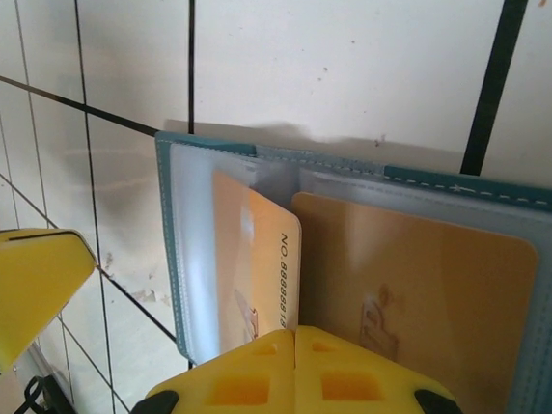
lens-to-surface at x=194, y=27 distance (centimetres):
13
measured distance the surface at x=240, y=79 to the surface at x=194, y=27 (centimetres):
3
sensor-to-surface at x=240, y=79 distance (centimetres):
12
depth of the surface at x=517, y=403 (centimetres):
7
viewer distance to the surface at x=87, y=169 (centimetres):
22
